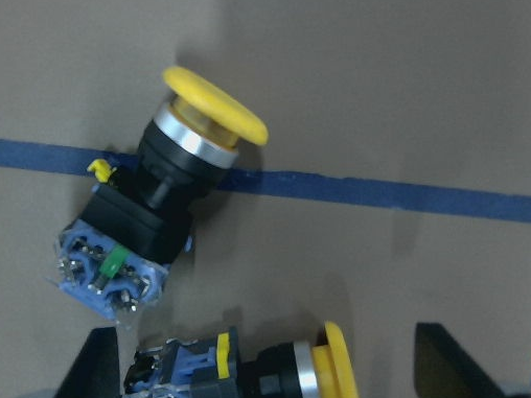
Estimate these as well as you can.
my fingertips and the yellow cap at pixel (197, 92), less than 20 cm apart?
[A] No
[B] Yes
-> B
